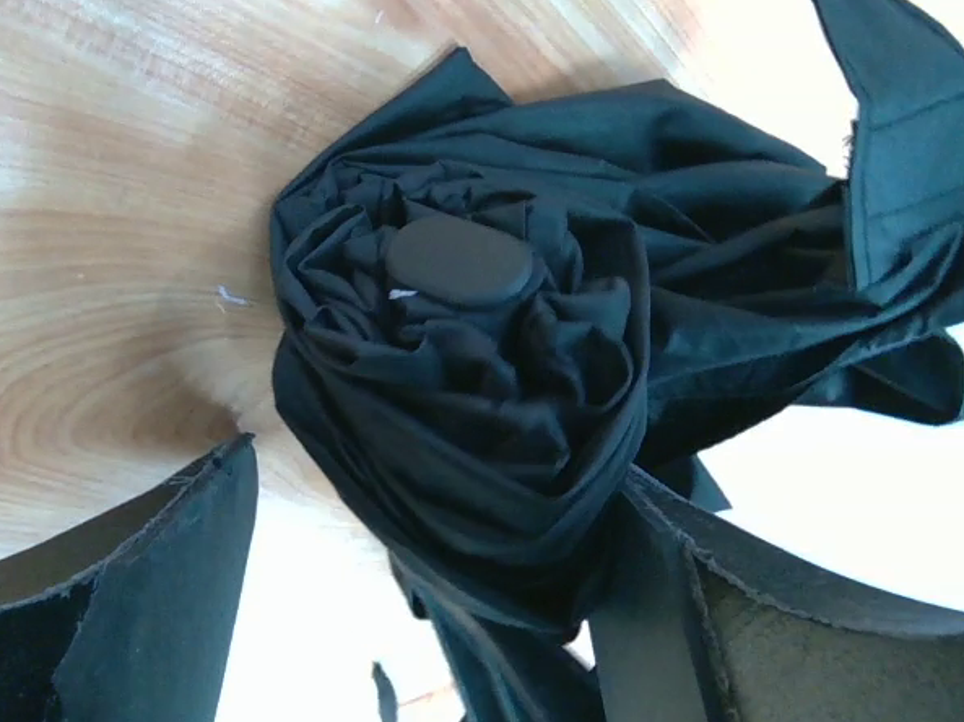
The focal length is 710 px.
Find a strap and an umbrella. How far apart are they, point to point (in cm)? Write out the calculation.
Strap: at (925, 178), depth: about 11.9 cm
Umbrella: at (586, 278), depth: about 12.3 cm
Difference in the image plane: about 6.0 cm
Depth difference = 12.3 - 11.9 = 0.4 cm
Distance = sqrt(difference in the image plane^2 + depth difference^2) = sqrt(6.0^2 + 0.4^2) = 6.0 cm
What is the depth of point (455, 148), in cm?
14.1
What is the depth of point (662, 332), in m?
0.135
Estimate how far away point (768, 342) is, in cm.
13.1
